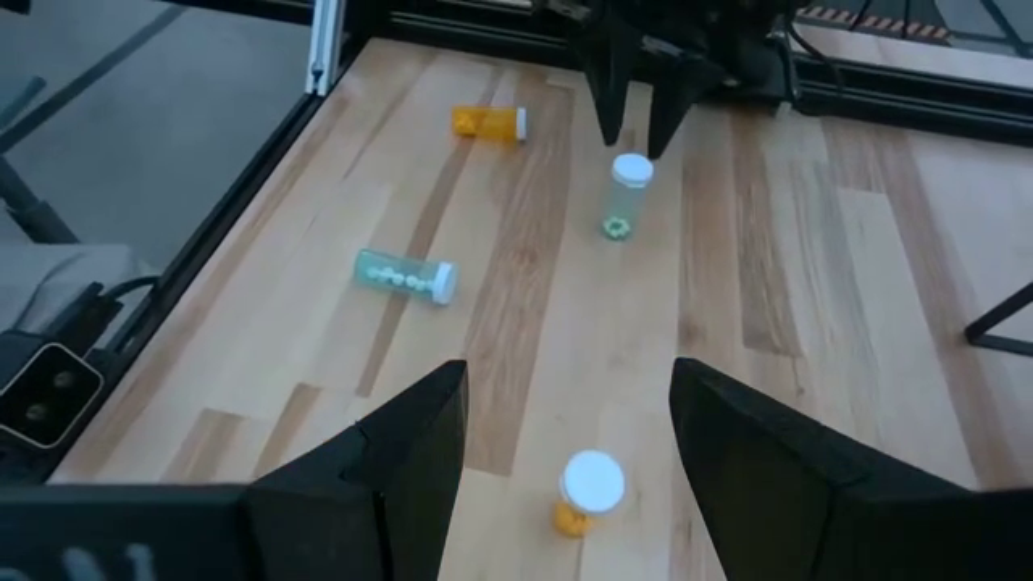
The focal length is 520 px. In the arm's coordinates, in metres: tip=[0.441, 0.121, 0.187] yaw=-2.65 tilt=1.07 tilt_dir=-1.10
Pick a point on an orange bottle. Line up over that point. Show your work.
Orange bottle: pixel (588, 488)
Going straight down, the gripper lands: below the image
Gap right in the image ≈ 0.023 m
Gap up in the image ≈ 0.023 m
Image right, in the arm's axes = (cos(yaw), sin(yaw)) = (cos(-2.65), sin(-2.65)) = (-0.882, -0.472)
Image up, in the arm's axes = (-sin(yaw), cos(yaw)) = (0.472, -0.882)
Move = gap right * image right + gap up * image up = 0.023 * (-0.882, -0.472) + 0.023 * (0.472, -0.882) = (-0.009, -0.031) m
Goal = tip + move = (0.441, 0.121) + (-0.009, -0.031) = (0.432, 0.090) m
Distance to move = sqrt((-0.009)^2 + (-0.031)^2) = 0.032 m
Lined up before the move (within 0.02 m)? 0.032 >= 0.02, so no
